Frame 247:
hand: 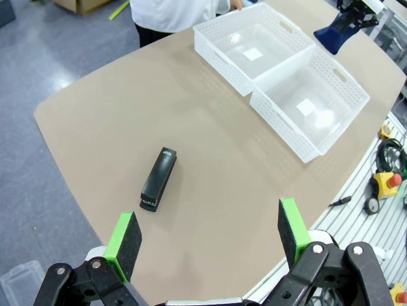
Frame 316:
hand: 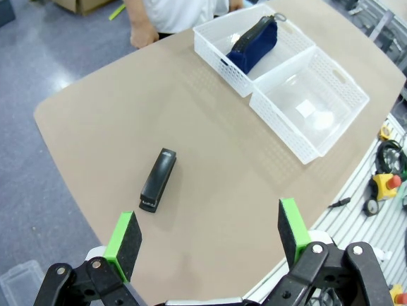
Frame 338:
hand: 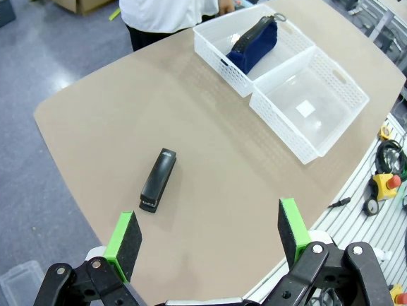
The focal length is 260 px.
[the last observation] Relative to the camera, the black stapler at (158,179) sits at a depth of 44.6 centimeters.
